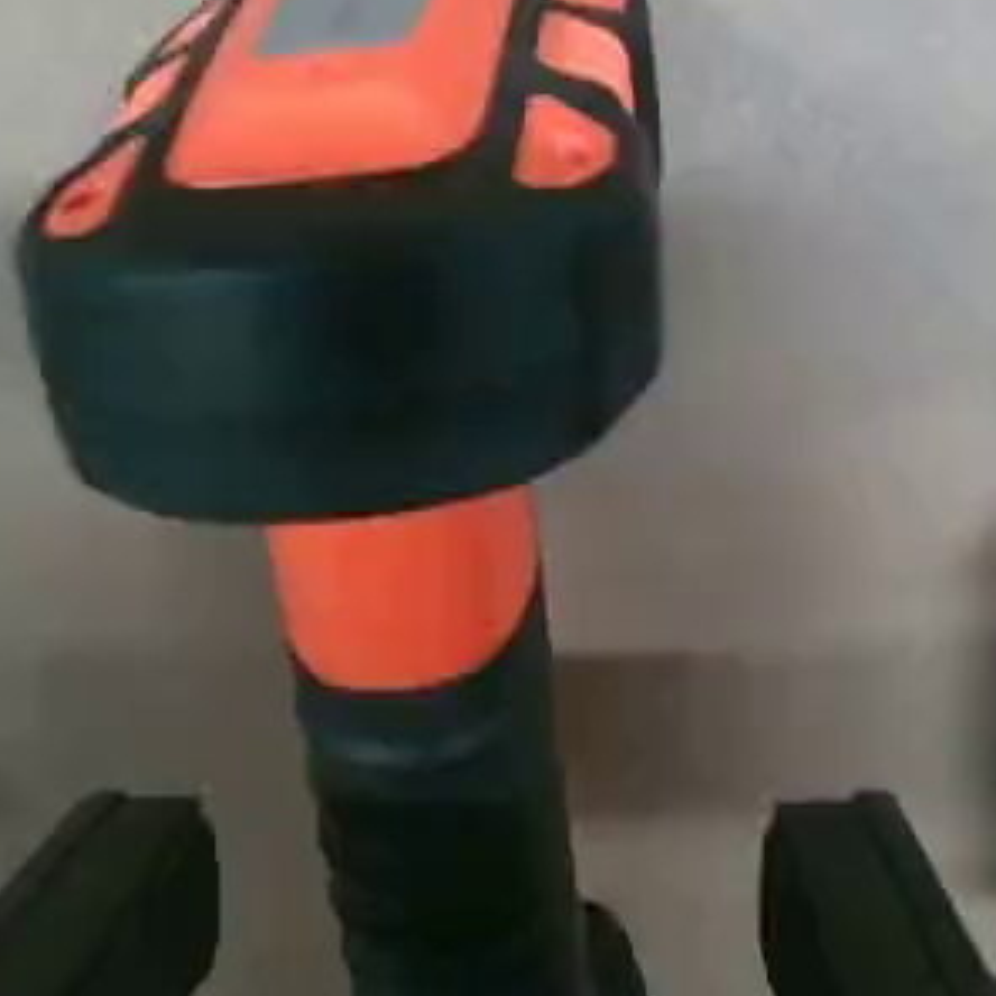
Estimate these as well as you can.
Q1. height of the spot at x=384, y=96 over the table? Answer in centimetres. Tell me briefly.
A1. It's 7.4 cm up.

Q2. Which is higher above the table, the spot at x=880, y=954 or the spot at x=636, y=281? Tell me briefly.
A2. It's the spot at x=880, y=954.

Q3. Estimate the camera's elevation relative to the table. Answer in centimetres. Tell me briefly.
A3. It's 21.3 cm up.

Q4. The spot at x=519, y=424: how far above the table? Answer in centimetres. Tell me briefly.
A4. Its height is 9.0 cm.

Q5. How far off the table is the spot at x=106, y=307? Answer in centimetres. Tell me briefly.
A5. It's 8.9 cm up.

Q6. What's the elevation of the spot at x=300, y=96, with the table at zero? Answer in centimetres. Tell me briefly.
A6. Its height is 7.2 cm.

